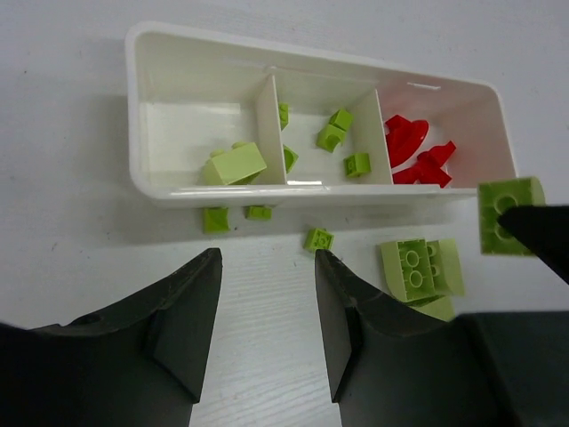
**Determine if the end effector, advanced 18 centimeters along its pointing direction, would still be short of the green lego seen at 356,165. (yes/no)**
no

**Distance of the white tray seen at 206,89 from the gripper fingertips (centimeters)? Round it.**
14 centimeters in a straight line.

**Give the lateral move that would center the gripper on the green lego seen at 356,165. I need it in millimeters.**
Estimate: 61 millimeters right.

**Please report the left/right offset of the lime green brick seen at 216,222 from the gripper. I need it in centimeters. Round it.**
It's 4 centimeters left.

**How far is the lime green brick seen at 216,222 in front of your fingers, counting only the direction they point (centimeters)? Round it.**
Looks like 6 centimeters.

